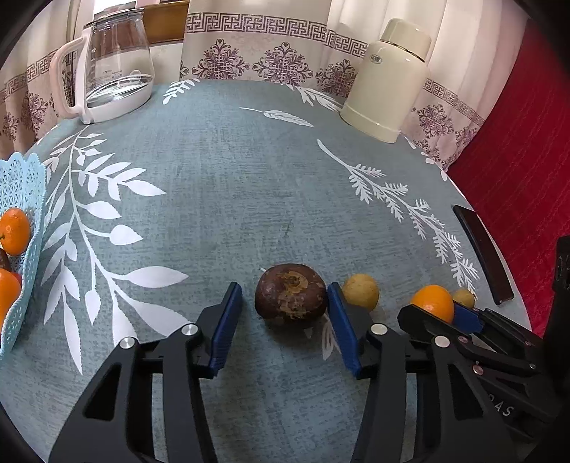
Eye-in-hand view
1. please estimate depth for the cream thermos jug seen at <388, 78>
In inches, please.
around 10.4 in
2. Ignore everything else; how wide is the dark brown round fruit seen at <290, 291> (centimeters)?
around 3.8 cm
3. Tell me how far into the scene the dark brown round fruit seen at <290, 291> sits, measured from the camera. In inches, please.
around 4.3 in
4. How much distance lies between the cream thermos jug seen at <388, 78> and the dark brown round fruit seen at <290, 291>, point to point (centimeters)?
around 36.8 cm
